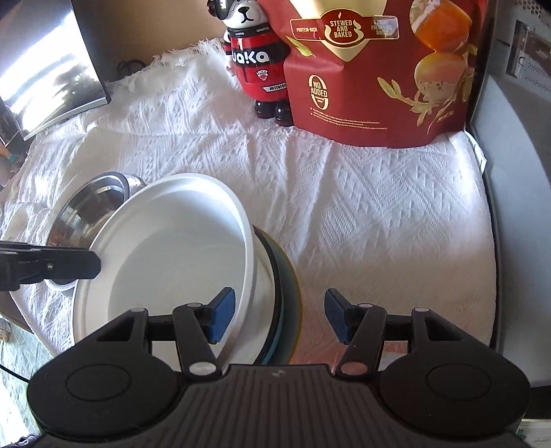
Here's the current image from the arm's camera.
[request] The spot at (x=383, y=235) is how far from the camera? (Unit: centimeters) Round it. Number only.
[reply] 24
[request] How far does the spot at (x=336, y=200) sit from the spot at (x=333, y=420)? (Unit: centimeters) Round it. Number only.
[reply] 25
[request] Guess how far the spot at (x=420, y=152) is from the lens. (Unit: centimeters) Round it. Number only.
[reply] 28
